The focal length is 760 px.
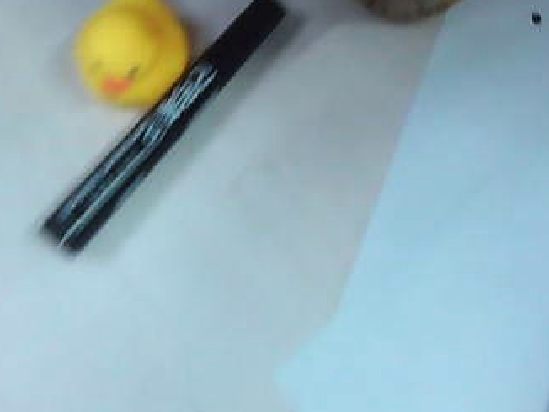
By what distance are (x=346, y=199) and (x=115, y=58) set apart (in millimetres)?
107

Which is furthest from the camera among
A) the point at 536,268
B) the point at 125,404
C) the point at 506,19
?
the point at 506,19

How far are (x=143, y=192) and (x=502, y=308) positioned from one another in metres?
0.15

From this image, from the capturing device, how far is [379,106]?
1.062 ft

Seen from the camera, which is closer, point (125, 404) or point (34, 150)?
point (125, 404)

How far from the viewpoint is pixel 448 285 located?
0.30 m

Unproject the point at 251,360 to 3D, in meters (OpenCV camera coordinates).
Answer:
(-0.008, 0.057, 0.288)

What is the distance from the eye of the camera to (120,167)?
0.29 metres

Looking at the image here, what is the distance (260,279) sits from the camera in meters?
0.30

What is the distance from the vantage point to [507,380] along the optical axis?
0.956ft

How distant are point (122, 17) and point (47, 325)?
0.12 metres

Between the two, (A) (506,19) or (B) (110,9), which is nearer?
(B) (110,9)

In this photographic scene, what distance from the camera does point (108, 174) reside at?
0.29m

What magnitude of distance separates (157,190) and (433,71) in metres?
0.13

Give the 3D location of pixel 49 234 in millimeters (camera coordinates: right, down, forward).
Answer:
(-84, 11, 287)

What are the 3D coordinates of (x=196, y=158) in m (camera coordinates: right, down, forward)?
(-0.032, -0.019, 0.312)

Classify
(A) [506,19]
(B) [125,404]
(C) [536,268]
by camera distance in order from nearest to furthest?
(B) [125,404], (C) [536,268], (A) [506,19]

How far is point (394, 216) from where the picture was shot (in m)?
0.31

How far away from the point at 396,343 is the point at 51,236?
13.5 centimetres

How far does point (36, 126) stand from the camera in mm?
313

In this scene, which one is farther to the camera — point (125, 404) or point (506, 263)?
point (506, 263)

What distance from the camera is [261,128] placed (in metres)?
0.32

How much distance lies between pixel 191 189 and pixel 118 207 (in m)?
0.03
